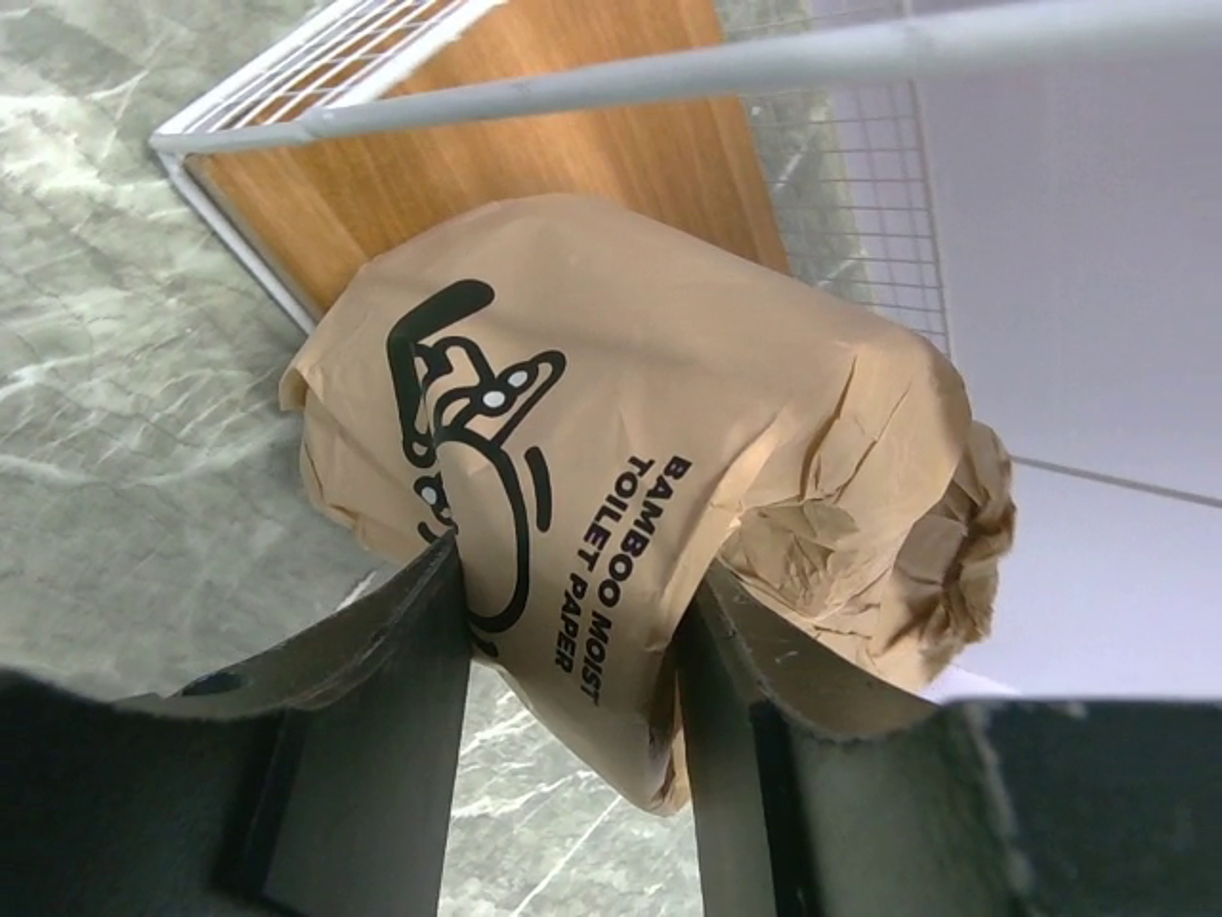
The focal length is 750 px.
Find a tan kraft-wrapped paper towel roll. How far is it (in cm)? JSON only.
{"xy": [613, 386], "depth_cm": 12.3}
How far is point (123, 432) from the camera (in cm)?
18.1
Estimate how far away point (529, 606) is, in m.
0.12
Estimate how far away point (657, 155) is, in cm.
27.3
